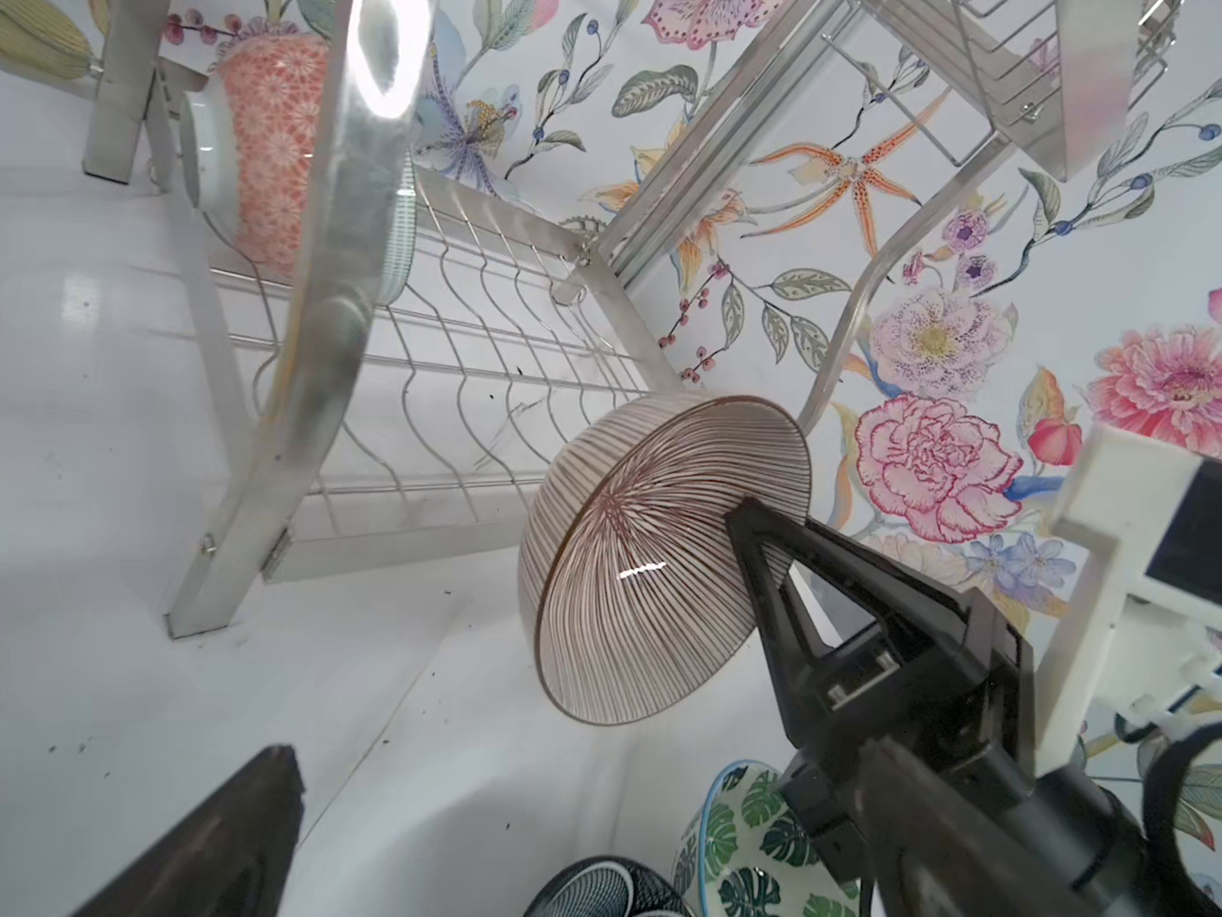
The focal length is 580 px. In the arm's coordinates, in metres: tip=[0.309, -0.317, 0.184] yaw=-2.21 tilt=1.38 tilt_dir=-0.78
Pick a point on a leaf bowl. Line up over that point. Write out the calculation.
Leaf bowl: at (758, 889)
Spot straight below the gripper: below the picture
Error right in the picture: about 0.242 m
Error up in the picture: about 0.057 m
Picture right, in the arm's axes = (cos(yaw), sin(yaw)) = (cos(-2.21), sin(-2.21)) = (-0.597, -0.803)
Picture up, in the arm's axes = (-sin(yaw), cos(yaw)) = (0.803, -0.597)
Move = error right * picture right + error up * picture up = 0.242 * (-0.597, -0.803) + 0.057 * (0.803, -0.597) = (-0.099, -0.228) m
Target = tip + move = (0.309, -0.317) + (-0.099, -0.228) = (0.210, -0.545) m
Distance to move = sqrt((-0.099)^2 + (-0.228)^2) = 0.249 m
Lined up before the move (within 0.02 m)? 0.249 >= 0.02, so no
